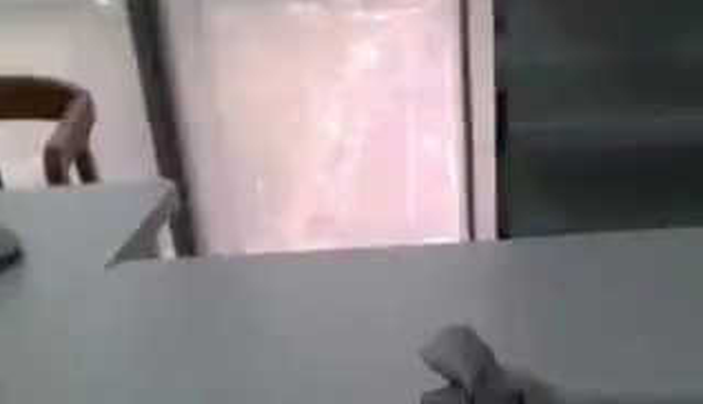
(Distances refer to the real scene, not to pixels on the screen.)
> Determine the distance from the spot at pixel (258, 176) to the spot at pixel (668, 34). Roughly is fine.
roughly 3 ft
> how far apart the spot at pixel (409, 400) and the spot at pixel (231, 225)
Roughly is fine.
Around 5 ft, point to point.
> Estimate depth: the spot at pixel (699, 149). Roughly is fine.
Estimated at 5 ft.
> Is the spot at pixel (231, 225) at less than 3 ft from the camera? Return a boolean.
False
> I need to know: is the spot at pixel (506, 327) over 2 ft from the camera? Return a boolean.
False
